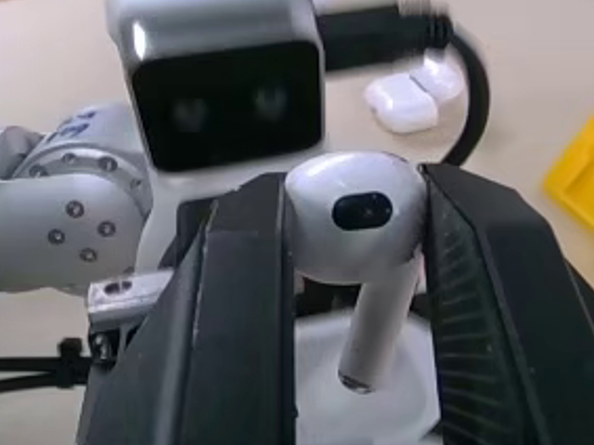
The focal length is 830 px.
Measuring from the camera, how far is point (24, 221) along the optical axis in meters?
0.273

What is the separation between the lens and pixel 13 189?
0.272 meters

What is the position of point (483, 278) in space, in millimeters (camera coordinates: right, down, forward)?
(16, 5, 73)

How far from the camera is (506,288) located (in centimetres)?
7.1

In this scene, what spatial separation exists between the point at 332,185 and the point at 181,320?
0.033 metres

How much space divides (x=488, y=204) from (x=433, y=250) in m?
0.010

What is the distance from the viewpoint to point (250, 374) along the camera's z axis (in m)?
0.064

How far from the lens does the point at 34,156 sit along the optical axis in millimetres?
278

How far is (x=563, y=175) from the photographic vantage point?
393mm

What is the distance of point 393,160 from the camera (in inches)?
3.95

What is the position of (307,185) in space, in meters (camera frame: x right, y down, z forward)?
(0.001, -0.004, 0.099)

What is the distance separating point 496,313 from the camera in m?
0.069

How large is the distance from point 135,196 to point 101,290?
0.255 ft

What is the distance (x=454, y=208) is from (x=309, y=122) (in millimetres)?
114
